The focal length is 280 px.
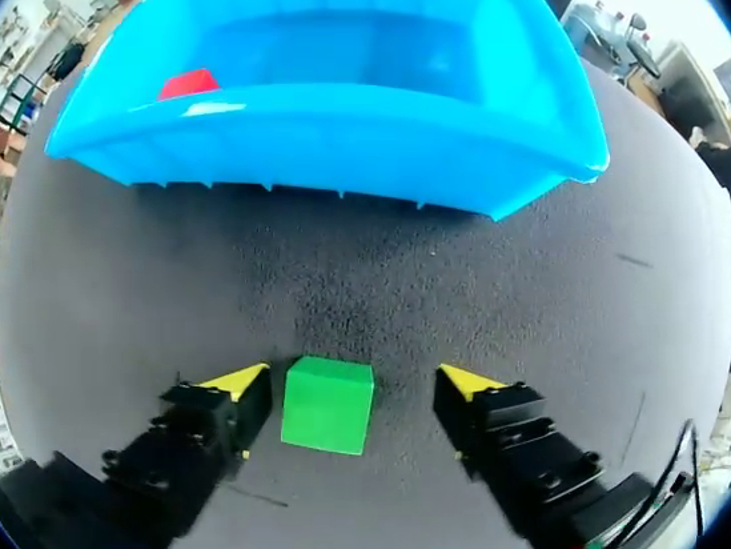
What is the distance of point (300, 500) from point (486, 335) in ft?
0.42

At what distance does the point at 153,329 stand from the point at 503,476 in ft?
0.54

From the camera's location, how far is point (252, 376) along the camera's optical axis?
89 millimetres

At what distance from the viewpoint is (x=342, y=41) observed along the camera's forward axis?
0.430 feet

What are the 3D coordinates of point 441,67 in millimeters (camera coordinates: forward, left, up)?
(128, -45, 121)

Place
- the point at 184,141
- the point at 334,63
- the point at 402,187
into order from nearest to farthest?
the point at 184,141 → the point at 402,187 → the point at 334,63

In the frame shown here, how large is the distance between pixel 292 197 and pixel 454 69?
4.79 inches

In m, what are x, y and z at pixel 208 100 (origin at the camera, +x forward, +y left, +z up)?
(0.051, 0.038, 0.043)

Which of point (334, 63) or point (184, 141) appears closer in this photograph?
point (184, 141)

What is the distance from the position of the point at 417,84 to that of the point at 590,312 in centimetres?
15.6

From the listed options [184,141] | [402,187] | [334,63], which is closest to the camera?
[184,141]

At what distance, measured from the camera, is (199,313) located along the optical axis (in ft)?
0.39

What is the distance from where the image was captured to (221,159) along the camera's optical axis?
9.2cm

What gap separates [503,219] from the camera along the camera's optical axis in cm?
12.1

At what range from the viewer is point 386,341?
0.384 ft

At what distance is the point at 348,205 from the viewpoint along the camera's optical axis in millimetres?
123

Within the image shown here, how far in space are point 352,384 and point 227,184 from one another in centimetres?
11.1

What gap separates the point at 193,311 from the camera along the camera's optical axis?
12.0 centimetres

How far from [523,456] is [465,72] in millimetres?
182

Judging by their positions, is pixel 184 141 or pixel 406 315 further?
pixel 406 315

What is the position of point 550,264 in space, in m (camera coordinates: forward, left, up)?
(0.119, -0.093, 0.005)

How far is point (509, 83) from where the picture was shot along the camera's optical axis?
9.5 cm
